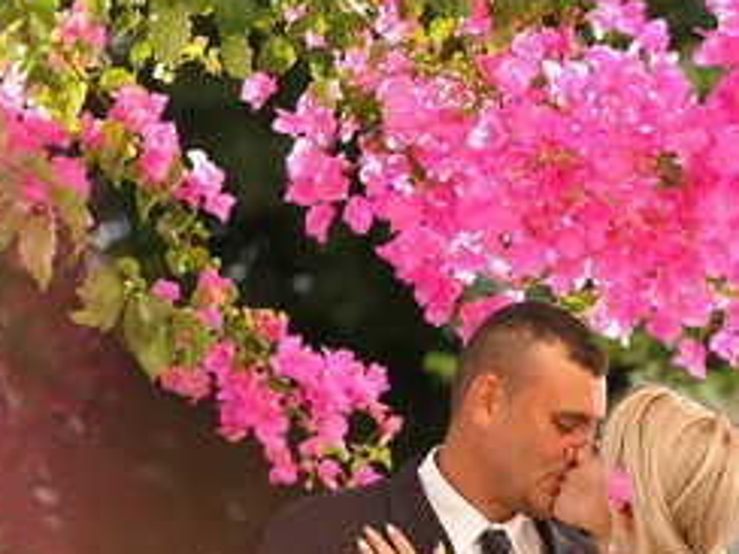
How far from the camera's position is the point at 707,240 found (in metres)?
4.37

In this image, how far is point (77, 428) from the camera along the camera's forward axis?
26.8 feet

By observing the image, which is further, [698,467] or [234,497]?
[234,497]

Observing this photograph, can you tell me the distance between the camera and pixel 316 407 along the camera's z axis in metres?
5.03

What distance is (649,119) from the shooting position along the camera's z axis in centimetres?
434

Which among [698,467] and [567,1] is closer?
[698,467]

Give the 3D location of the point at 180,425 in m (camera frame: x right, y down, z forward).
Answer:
(-0.61, 0.48, 8.50)

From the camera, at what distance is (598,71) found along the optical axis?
4.36 metres

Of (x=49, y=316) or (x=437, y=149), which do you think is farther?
(x=49, y=316)

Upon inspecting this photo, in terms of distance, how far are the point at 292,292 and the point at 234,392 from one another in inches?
179

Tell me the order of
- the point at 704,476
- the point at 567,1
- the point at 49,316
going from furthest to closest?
the point at 49,316
the point at 567,1
the point at 704,476

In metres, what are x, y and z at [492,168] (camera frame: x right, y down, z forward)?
(0.20, -0.18, 4.37)

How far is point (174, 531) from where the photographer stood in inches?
331

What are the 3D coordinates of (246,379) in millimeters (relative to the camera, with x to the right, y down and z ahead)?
(-228, 192, 4947)

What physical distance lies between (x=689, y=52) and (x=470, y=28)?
16.9 ft

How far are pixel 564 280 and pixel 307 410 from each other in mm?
971

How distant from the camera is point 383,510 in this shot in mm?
3698

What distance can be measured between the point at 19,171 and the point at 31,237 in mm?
158

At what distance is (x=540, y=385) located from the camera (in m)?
3.75

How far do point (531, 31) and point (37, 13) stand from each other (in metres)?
0.81

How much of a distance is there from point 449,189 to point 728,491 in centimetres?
115

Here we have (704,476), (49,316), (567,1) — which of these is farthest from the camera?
(49,316)

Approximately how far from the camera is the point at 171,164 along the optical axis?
472 cm
